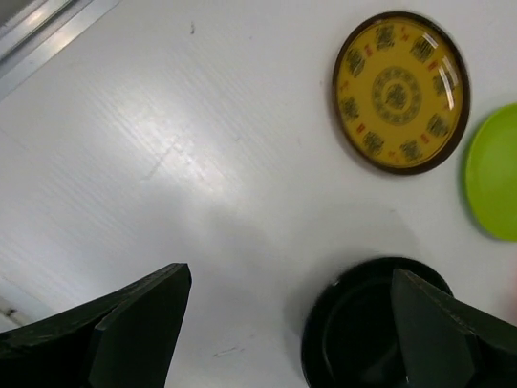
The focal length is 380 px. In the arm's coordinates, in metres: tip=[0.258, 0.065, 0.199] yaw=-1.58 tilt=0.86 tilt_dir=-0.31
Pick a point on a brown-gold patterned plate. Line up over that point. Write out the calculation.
Brown-gold patterned plate: pixel (401, 88)
Going straight down, the gripper lands at: (226, 236)
Offset right in the image ≈ 0.167 m
Offset up in the image ≈ 0.142 m
Image right, in the arm's axes = (cos(yaw), sin(yaw)) = (cos(-1.58), sin(-1.58)) = (-0.009, -1.000)
Image up, in the arm's axes = (-sin(yaw), cos(yaw)) = (1.000, -0.009)
Move = offset right × image right + offset up × image up = 0.167 × (-0.009, -1.000) + 0.142 × (1.000, -0.009) = (0.140, -0.168) m
New position = tip + move = (0.258, 0.065) + (0.140, -0.168) = (0.398, -0.103) m
Distance to move = √(0.140² + (-0.168)²) = 0.219 m
Lined up to begin with (within 0.02 m)? 0.219 ≥ 0.02, so no
